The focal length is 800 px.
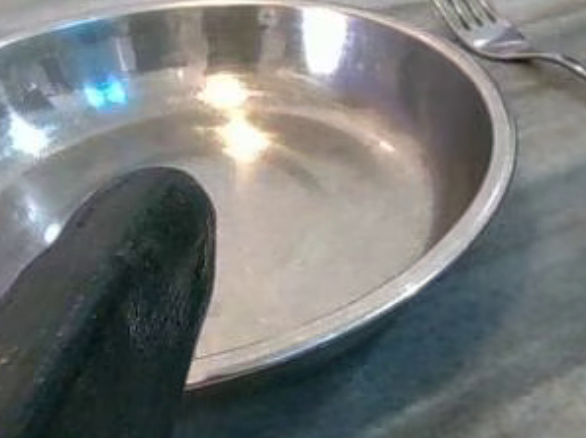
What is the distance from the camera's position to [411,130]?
216mm

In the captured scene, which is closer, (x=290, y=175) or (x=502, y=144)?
(x=502, y=144)

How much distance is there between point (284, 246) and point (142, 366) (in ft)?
0.399

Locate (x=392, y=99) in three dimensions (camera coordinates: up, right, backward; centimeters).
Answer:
(3.4, 2.8, -22.3)

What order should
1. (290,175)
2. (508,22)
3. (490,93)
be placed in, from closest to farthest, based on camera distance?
(490,93) → (290,175) → (508,22)

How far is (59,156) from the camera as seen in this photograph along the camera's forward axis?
0.755 ft

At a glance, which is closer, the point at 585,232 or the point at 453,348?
the point at 453,348

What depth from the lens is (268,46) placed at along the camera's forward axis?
0.243 m

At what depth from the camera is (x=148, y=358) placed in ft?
0.268

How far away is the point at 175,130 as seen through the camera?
9.35 inches

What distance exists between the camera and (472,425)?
0.155 metres

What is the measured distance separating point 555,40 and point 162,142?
0.149 meters

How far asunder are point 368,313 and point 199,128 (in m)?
0.118

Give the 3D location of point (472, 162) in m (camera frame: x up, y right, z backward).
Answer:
(0.014, 0.043, -0.187)

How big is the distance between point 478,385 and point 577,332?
0.027 metres

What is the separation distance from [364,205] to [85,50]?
0.097 m

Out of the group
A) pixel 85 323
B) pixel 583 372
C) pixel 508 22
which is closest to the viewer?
pixel 85 323

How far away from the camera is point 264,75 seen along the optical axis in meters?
0.243

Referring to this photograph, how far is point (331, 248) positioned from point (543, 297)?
2.06 inches

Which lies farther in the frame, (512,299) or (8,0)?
(8,0)

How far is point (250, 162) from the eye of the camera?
0.228 meters

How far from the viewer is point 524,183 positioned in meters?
0.213

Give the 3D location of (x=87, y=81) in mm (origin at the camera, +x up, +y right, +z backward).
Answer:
(40, -58, -240)
